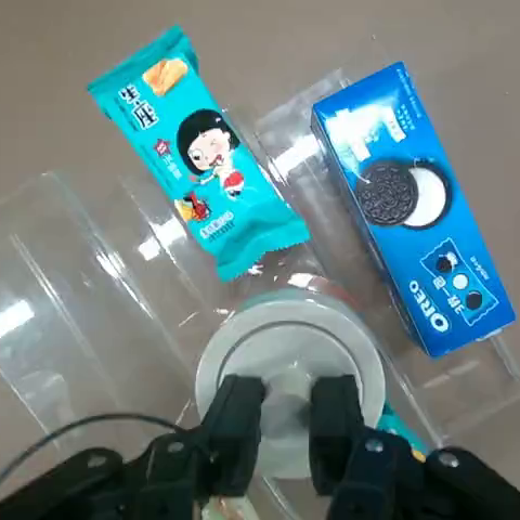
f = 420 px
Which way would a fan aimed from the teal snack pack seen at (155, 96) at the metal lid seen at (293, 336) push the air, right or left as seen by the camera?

Right.

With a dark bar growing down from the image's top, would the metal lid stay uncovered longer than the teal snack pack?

Yes.

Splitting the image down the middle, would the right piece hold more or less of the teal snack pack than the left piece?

Less.

